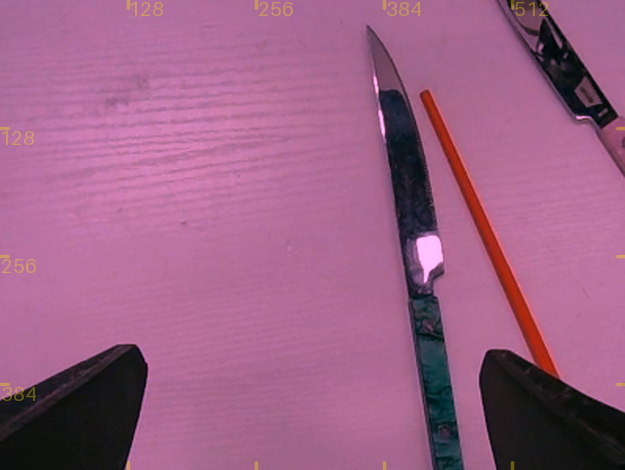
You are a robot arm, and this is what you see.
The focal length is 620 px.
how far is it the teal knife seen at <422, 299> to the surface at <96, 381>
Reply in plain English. From the teal knife seen at <422, 299> to the surface at <96, 381> it is 16.6 cm.
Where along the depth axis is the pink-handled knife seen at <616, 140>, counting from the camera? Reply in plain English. The pink-handled knife seen at <616, 140> sits 27.3 cm from the camera.
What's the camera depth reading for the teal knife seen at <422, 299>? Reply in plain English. The camera's distance to the teal knife seen at <422, 299> comes out to 26.1 cm.
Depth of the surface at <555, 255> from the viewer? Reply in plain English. The image puts the surface at <555, 255> at a depth of 27.0 cm.
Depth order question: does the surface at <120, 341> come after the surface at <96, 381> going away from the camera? Yes.
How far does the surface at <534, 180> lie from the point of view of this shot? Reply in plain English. The surface at <534, 180> is at a depth of 27.3 cm.
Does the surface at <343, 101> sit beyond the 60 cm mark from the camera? No.
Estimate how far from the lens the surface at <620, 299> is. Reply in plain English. The surface at <620, 299> appears at a camera distance of 27.0 cm.
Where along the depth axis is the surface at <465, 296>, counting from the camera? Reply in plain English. Along the camera's viewing axis, the surface at <465, 296> is 26.7 cm out.
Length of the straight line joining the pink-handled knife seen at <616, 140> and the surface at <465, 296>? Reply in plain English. The surface at <465, 296> lies at a distance from the pink-handled knife seen at <616, 140> of about 9.7 cm.
